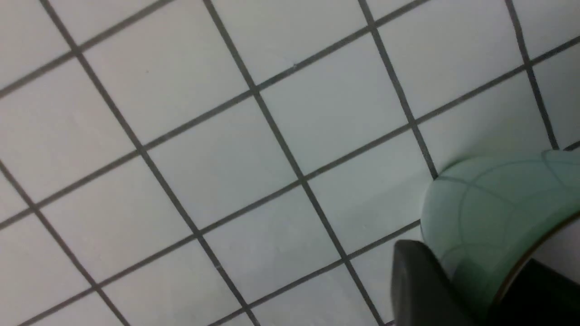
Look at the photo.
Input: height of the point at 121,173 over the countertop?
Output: 0.000 m
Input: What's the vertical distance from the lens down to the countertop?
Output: 0.150 m
